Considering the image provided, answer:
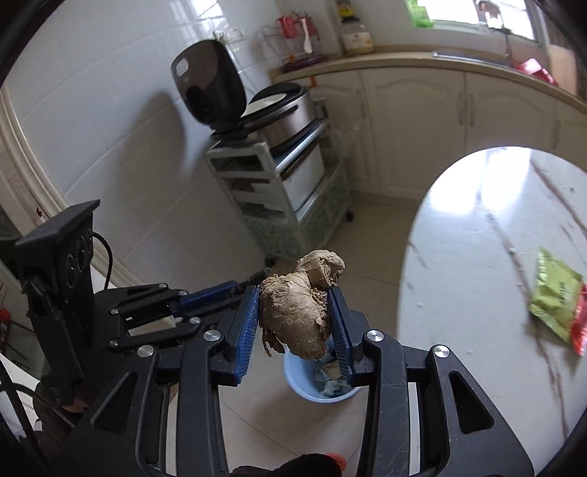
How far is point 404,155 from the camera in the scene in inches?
34.09

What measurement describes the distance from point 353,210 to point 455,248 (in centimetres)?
106.5

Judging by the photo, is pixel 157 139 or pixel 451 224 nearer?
pixel 451 224

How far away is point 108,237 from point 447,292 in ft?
2.648

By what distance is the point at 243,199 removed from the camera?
2.867 feet

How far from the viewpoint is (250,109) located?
0.646 metres

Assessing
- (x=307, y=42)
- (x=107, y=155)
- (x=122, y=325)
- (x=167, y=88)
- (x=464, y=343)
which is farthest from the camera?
(x=307, y=42)

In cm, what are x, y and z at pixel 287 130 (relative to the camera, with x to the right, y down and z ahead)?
(-1.5, -32.5, 64.1)

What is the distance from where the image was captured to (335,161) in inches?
38.32

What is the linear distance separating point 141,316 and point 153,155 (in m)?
0.649

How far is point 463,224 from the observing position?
0.585 ft

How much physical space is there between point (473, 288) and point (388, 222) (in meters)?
0.998

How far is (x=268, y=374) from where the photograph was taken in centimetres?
75.6

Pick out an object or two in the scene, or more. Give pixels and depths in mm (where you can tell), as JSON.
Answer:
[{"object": "green packet", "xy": [554, 294]}, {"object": "round marble table", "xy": [477, 257], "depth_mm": 152}, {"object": "ginger root", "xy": [297, 308], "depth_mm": 103}, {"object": "blue bin", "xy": [312, 389], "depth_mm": 611}]

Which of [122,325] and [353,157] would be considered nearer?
[122,325]

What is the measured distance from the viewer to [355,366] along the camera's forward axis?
69 millimetres

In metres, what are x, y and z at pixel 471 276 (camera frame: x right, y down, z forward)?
(0.151, 0.033, 0.144)

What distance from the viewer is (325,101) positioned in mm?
775
